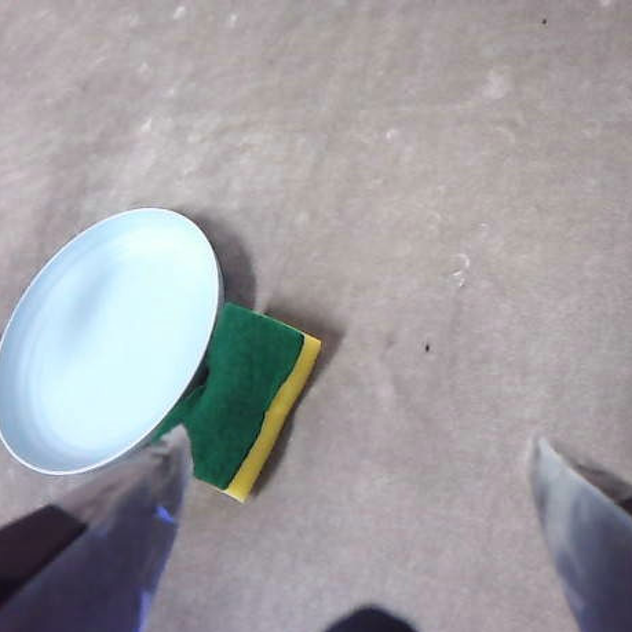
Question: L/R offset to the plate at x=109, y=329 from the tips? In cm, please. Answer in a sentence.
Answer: I'd say 18 cm left.

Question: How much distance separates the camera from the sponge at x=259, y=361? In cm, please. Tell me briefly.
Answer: Estimated at 36 cm.

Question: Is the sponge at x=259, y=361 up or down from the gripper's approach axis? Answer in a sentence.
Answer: Move down.

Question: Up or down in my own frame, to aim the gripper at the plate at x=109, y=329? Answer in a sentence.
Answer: Move the gripper down.

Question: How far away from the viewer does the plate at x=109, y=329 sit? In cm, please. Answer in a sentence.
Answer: The plate at x=109, y=329 sits about 46 cm away.

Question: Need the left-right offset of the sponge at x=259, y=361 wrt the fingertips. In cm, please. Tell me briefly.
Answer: 6 cm left, more or less.

